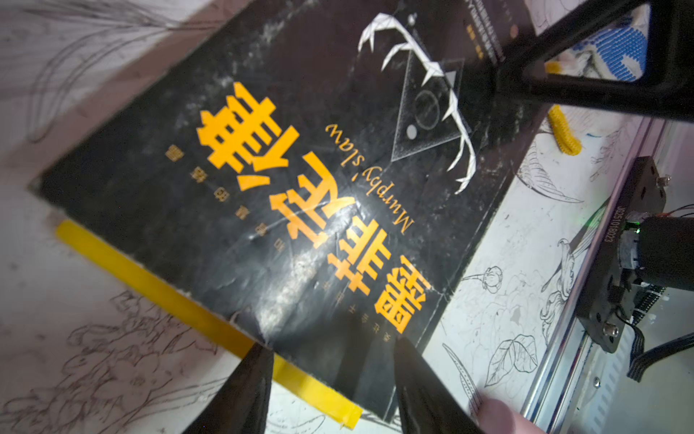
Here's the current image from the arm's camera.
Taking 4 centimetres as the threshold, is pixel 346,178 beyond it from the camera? Yes
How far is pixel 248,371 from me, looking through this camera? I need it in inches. About 2.9 inches
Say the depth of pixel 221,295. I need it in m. About 0.079 metres
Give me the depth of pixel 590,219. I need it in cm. About 23.9 centimetres
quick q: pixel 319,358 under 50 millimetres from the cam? No
